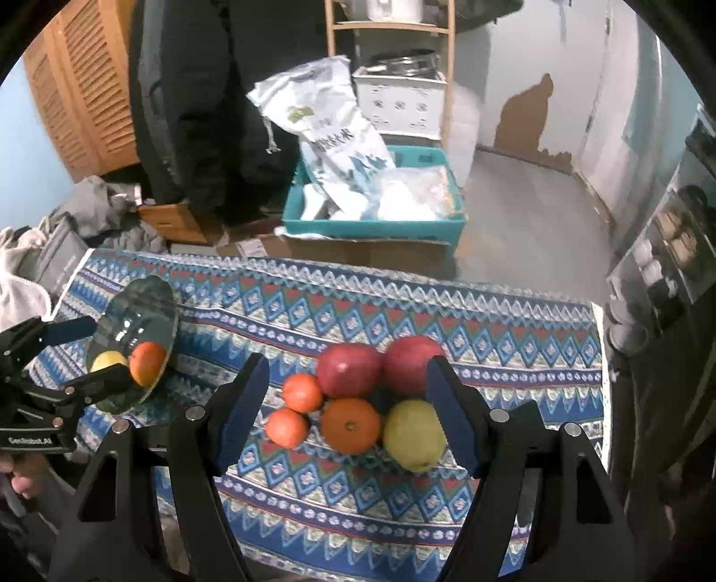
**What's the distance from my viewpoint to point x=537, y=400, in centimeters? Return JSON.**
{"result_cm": 27.4}

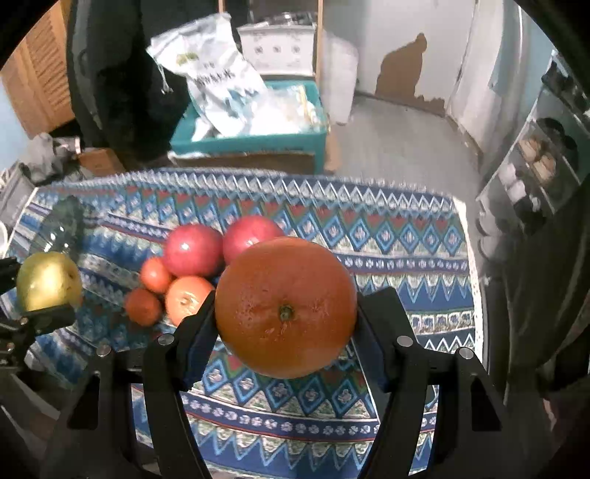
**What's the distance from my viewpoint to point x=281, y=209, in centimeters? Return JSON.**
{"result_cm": 31.0}

